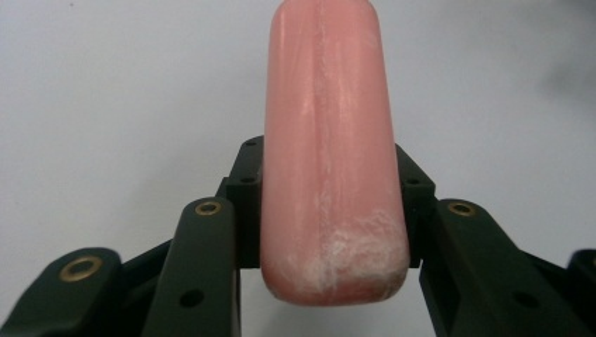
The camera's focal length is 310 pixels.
distance from camera to the spot at pixel x=234, y=222 - 7 centimeters
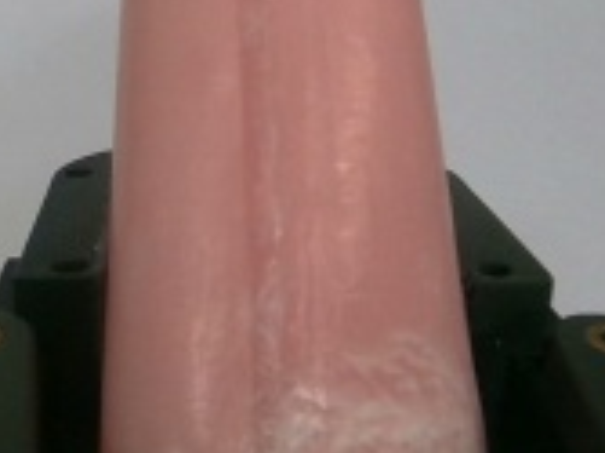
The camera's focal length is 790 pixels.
distance from camera to the spot at pixel x=106, y=88 - 21 centimeters
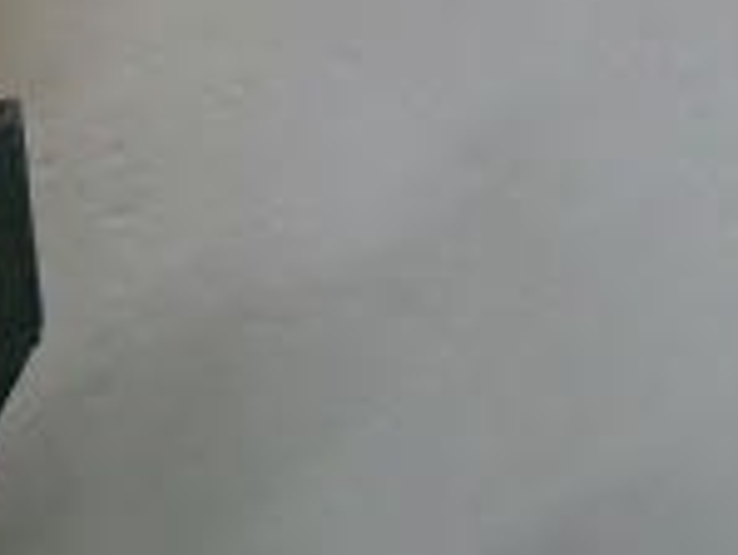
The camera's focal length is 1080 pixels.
distance from camera to the spot at pixel x=329, y=210 - 15 centimeters
